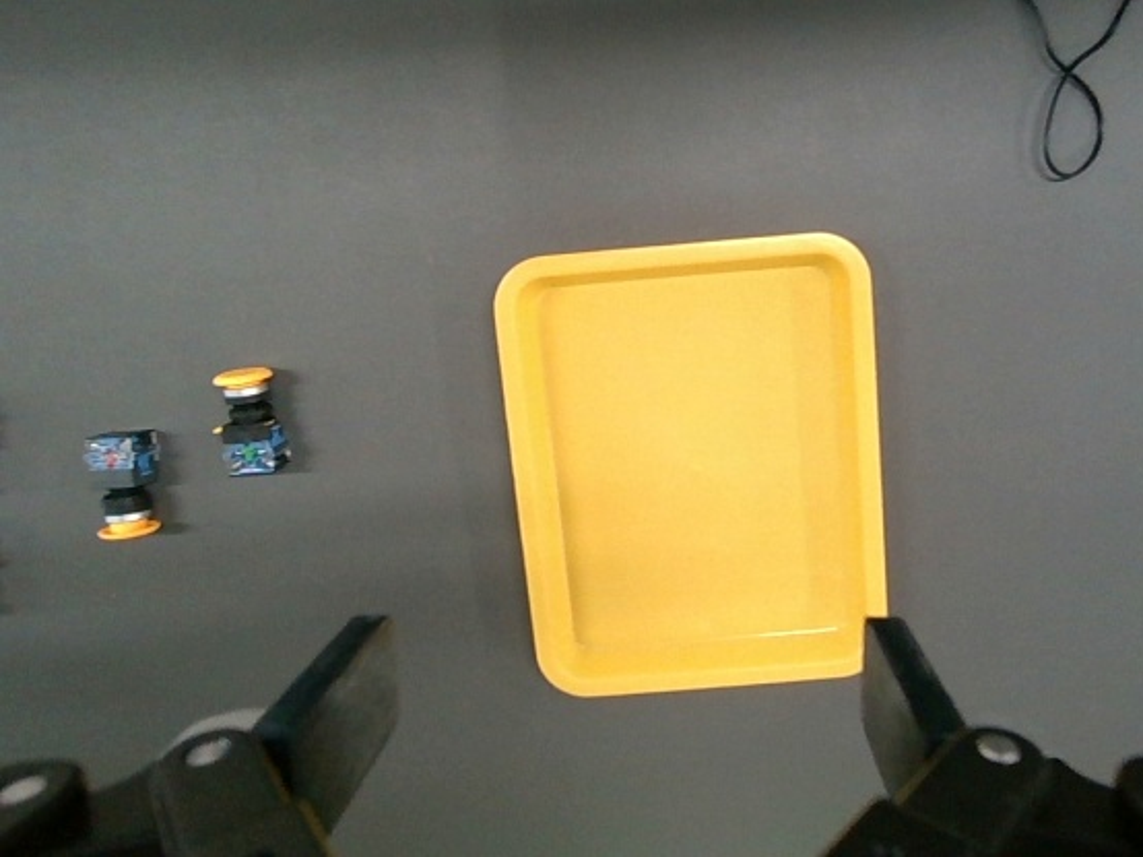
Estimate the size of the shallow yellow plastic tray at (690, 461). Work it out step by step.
Actual size ≈ 33.7 cm
Edge pixels: (679, 243), (714, 688)
Size in pixels = √((714 - 679)² + (688 - 243)²) = 446 px
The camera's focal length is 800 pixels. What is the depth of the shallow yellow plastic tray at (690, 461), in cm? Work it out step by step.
Distance from the camera = focal length × actual size / size in pixels = 800 × 33.7 / 446 = 60.4 cm
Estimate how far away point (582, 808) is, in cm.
65.5
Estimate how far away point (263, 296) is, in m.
0.598
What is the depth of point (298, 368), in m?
0.606
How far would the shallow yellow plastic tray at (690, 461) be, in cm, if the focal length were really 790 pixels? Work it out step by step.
Distance from the camera = focal length × actual size / size in pixels = 790 × 33.7 / 446 = 59.7 cm
